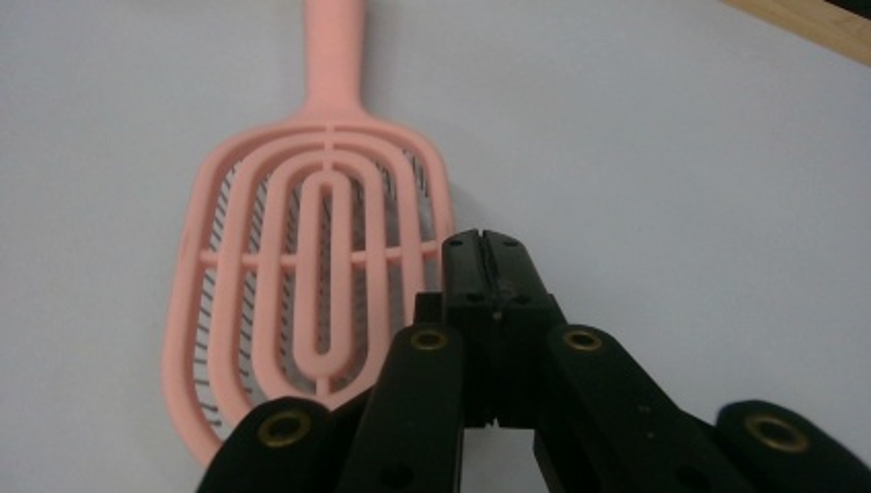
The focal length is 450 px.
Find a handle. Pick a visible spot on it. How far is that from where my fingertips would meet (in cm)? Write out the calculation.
Where the fingertips would meet: at (470, 272), depth ≈ 11.2 cm
Handle: at (327, 77), depth ≈ 16.2 cm
Ahead = object depth − fingertip depth = 16.2 − 11.2 = 5.0 cm
Right of the fingertips ≈ -4.8 cm
Down from the fingertips ≈ -6.8 cm
Straight-line distance = √(ahead² + right² + down²) = √(5.0² + (-4.8)² + (-6.8)²) = 9.7 cm
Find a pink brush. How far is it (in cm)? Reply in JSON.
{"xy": [319, 222], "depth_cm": 12.9}
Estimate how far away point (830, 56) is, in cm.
24.3
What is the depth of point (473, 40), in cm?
22.0
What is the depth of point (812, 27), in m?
0.290
